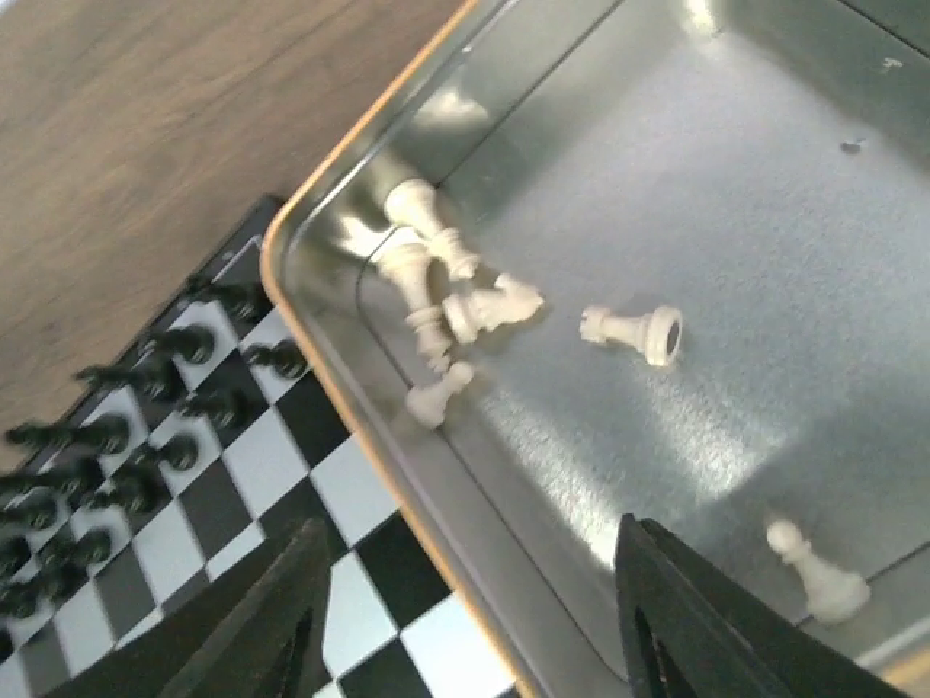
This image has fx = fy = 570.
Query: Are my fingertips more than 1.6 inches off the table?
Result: yes
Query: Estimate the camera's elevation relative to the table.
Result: roughly 7.5 inches
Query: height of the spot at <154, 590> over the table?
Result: roughly 0.7 inches
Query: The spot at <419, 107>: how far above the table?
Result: roughly 1.7 inches
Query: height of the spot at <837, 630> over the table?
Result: roughly 0.7 inches
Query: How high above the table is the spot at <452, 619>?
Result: roughly 0.6 inches
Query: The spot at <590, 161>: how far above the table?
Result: roughly 0.0 inches
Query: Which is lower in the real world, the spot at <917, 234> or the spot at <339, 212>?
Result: the spot at <917, 234>
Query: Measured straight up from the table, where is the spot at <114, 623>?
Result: roughly 0.7 inches
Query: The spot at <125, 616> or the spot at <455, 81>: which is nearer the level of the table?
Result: the spot at <125, 616>
